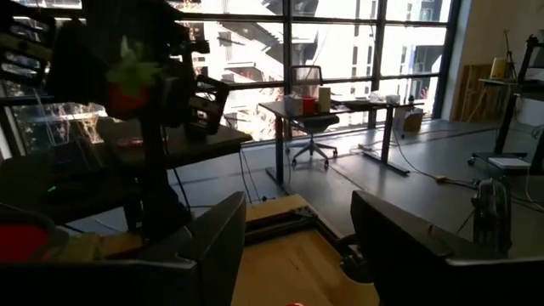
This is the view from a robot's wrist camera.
Looking at point (232, 165) and point (64, 161), what sits nearer the lens is point (64, 161).
The z-distance from the camera to point (234, 186) is 2.81 m.
The camera sees point (383, 151) at a depth of 3.28 m.
Measured from the camera, point (498, 23) sits behind point (257, 98) by 0.89 m.
The depth of point (495, 161) is 2.88 m.
